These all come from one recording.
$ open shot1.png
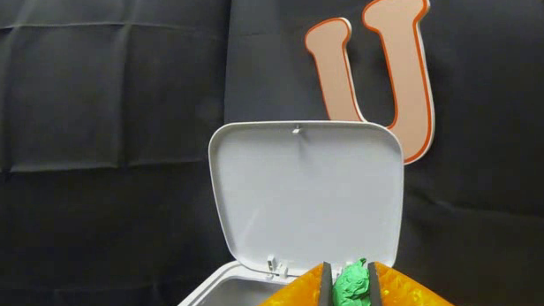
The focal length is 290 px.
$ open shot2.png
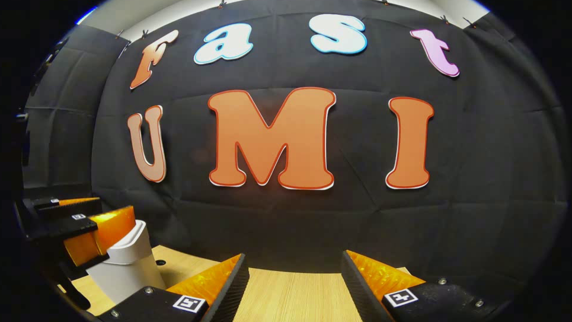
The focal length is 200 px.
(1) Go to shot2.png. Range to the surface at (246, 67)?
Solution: Approx. 50.6 centimeters
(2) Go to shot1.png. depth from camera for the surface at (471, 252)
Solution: Approx. 35.5 centimeters
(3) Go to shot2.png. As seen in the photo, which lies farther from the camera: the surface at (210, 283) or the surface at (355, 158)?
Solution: The surface at (355, 158)
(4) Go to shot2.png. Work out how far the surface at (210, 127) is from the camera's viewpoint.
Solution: Approx. 52.5 centimeters
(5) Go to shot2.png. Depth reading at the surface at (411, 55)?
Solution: Approx. 42.0 centimeters
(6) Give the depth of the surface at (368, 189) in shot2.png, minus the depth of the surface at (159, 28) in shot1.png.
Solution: -16.1 centimeters
